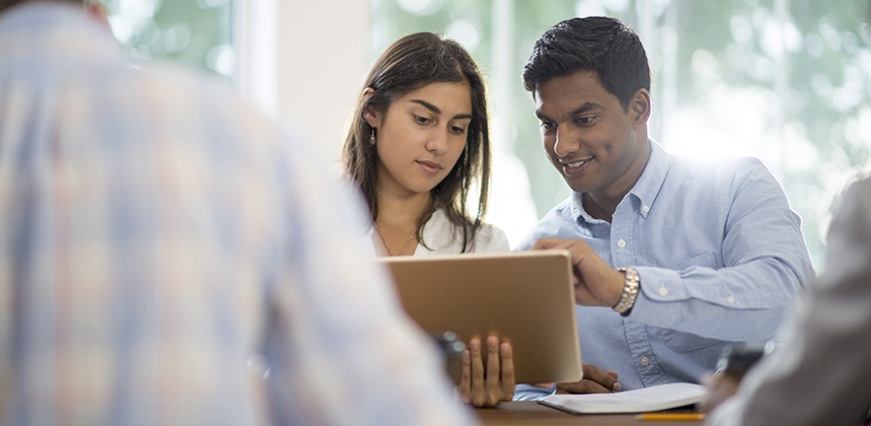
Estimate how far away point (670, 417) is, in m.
2.359
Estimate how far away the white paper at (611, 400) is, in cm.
246.0
